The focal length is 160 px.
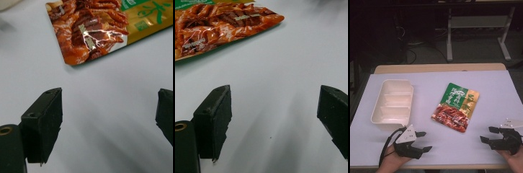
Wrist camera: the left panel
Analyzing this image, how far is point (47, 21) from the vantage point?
0.256m

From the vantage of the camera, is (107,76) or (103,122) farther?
(107,76)

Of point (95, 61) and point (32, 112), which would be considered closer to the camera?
point (32, 112)

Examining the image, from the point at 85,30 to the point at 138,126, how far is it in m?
0.133

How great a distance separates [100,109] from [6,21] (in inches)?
10.34

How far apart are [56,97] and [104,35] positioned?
125 millimetres

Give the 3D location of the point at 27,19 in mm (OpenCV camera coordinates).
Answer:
(-103, -119, 279)

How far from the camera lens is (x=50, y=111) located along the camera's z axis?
78 mm

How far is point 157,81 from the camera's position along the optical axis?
0.470 ft

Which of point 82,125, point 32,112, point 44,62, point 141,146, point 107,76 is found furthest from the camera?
point 44,62

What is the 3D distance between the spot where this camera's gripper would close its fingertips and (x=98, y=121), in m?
0.036

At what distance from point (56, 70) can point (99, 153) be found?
10.6 cm

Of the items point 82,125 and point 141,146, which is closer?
point 141,146

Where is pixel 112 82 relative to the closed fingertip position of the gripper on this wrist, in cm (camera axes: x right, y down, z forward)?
(1.1, -1.0, 4.5)

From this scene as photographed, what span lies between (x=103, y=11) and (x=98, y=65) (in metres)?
0.085

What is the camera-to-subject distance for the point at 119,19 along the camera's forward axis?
195mm

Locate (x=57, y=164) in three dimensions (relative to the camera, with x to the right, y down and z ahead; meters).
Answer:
(-0.023, 0.063, 0.127)

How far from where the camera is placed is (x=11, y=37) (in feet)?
0.848

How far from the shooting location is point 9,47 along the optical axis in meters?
0.243

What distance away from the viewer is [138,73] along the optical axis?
6.05 inches

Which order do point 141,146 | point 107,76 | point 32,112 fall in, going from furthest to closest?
point 107,76
point 141,146
point 32,112

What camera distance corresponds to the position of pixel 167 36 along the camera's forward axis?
0.171m

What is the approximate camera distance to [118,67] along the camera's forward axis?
16.5 cm

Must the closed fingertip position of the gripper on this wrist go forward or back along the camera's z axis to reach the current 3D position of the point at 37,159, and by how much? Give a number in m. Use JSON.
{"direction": "back", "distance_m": 0.042}

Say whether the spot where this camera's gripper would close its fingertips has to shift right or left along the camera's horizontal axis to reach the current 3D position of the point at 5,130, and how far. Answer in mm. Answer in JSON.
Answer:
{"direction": "left", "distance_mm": 49}

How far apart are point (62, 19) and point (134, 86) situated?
15.3cm

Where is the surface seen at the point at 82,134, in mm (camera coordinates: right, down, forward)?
(-3, 41, 135)
